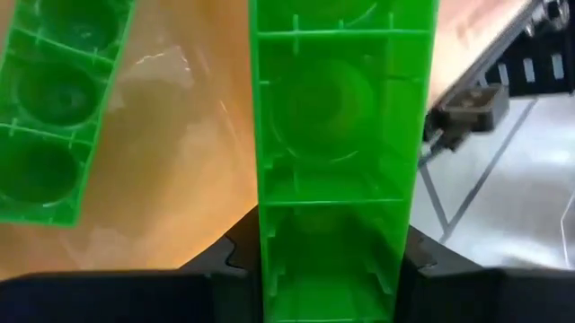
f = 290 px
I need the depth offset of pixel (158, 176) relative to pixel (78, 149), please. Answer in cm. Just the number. 5.9
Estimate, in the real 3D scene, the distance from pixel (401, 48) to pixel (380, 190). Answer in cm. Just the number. 3.1
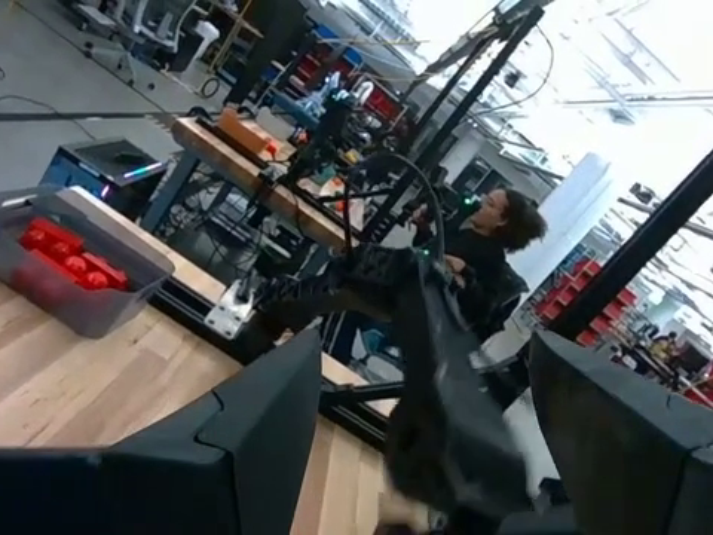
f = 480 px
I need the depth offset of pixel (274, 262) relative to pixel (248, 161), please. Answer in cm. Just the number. 111.3
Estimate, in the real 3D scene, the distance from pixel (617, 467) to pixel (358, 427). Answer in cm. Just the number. 74.4
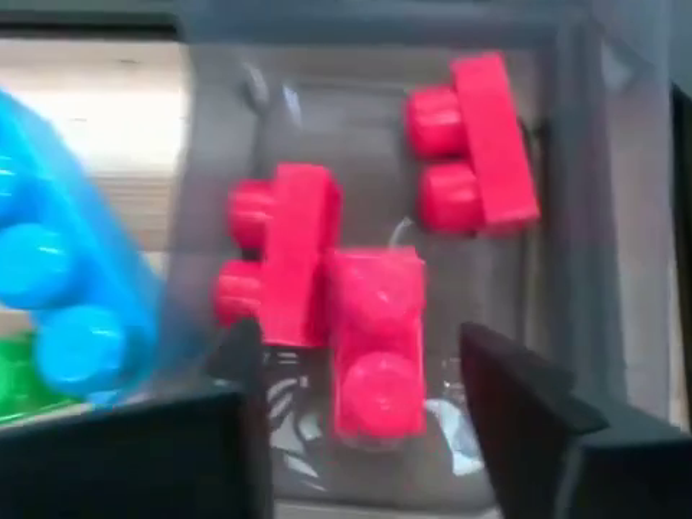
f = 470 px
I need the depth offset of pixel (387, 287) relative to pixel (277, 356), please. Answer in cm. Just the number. -3.6
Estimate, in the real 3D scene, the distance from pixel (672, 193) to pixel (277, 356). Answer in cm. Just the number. 17.1
